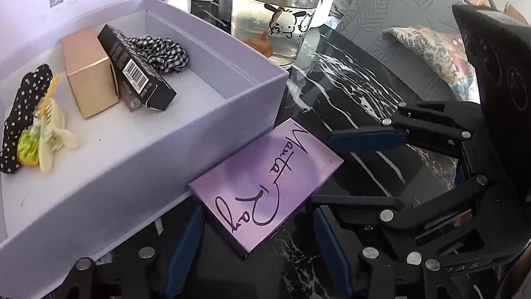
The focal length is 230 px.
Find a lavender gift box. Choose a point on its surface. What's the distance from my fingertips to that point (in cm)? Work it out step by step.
Where the fingertips would meet: at (255, 207), depth ≈ 13.1 cm
Lavender gift box: at (252, 191), depth ≈ 12.2 cm
Ahead = object depth - fingertip depth = 12.2 - 13.1 = -0.9 cm
Right of the fingertips ≈ -0.2 cm
Down from the fingertips ≈ -1.1 cm
Straight-line distance = √(ahead² + right² + down²) = √((-0.9)² + (-0.2)² + (-1.1)²) = 1.4 cm
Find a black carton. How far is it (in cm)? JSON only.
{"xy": [132, 69], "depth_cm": 14.3}
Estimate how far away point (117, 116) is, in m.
0.15
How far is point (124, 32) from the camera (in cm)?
21.2
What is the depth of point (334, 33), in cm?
34.1
